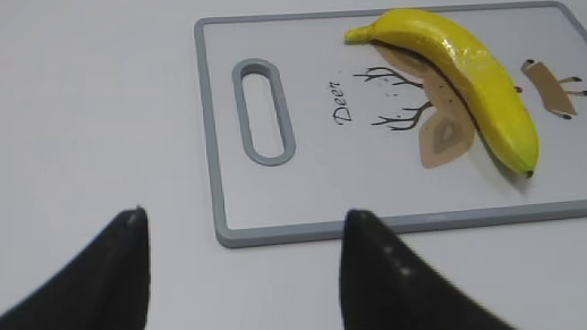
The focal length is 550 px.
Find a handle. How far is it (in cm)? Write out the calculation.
Pixel: (257, 66)
Opposite edges: (239, 117), (285, 107)
Size in pixels = √((285 - 239)² + (117 - 107)²) = 47 px
Physical size ≈ 4.0 cm
Distance = focal length · physical size / size in pixels = 550 · 4.0 / 47 = 46.8 cm
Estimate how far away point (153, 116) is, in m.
0.45
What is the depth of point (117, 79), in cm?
47.8
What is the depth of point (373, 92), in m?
0.47
